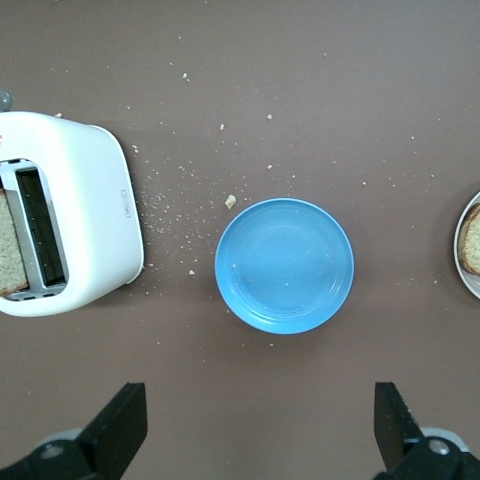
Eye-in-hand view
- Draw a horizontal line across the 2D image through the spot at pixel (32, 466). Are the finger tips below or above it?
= Above.
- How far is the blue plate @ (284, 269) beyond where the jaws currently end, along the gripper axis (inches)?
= 16.0
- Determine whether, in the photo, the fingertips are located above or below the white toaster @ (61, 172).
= Below.
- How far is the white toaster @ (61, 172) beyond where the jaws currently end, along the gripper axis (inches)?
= 9.9
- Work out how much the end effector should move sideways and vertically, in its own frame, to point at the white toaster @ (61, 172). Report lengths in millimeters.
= left by 227, up by 116
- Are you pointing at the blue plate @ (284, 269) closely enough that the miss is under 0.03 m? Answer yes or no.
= Yes.
